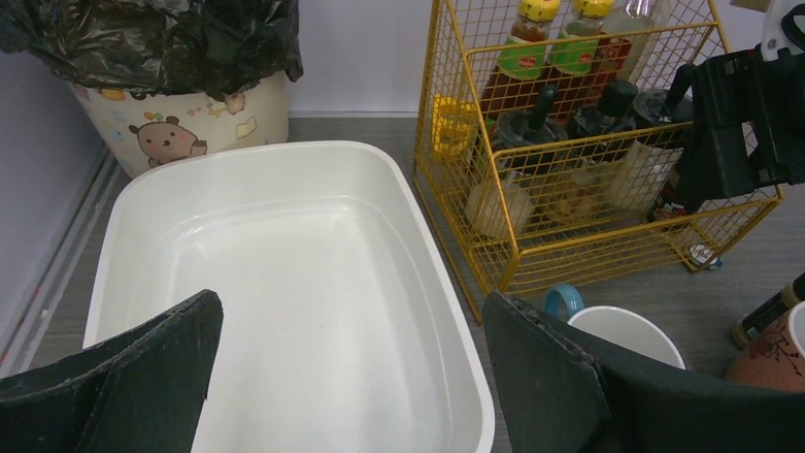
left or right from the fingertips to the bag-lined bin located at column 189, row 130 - left
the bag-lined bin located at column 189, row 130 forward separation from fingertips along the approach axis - 28.2 centimetres
